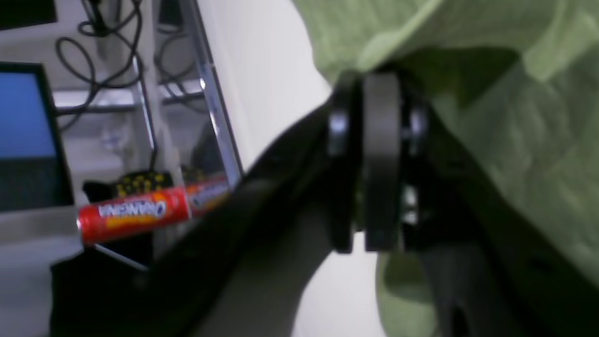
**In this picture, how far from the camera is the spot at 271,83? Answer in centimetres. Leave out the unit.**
34.3

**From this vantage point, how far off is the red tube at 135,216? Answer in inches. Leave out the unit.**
27.7

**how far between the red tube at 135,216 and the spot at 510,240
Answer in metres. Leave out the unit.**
0.699

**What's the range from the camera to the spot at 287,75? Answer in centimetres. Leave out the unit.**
30.9

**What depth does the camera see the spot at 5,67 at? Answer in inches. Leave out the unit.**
27.7

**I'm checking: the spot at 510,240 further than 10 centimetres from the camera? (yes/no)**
No

